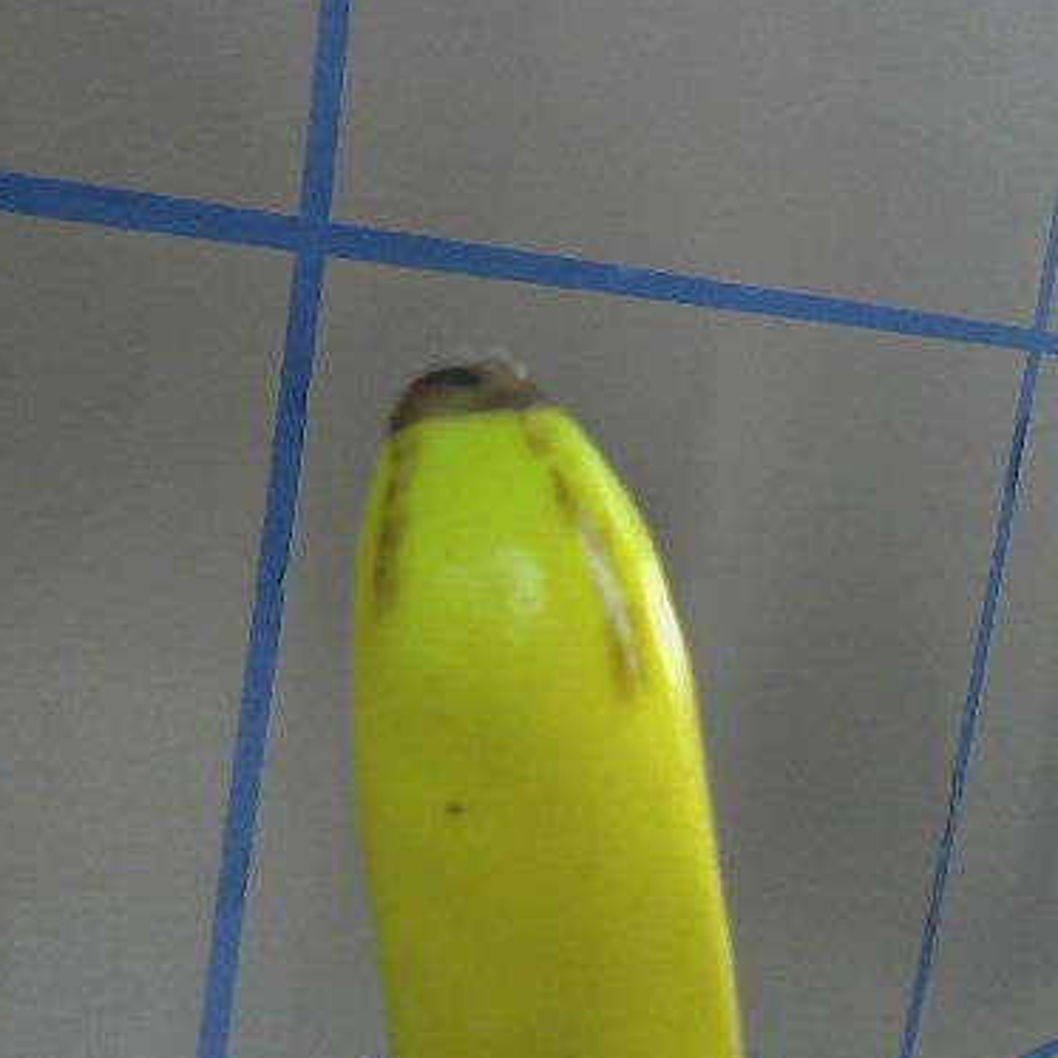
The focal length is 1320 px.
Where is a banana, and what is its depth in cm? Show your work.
Position in the image: (554, 943)
Endpoints: (357, 764), (695, 720)
Apparent size = √((695 - 357)² + (764 - 720)²) = 341 px
Physical size ≈ 3.7 cm
Depth = focal length · physical size / apparent size = 1320 · 3.7 / 341 = 14.3 cm
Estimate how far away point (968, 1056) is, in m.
0.697
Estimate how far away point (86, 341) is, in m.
0.348
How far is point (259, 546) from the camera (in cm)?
38.9
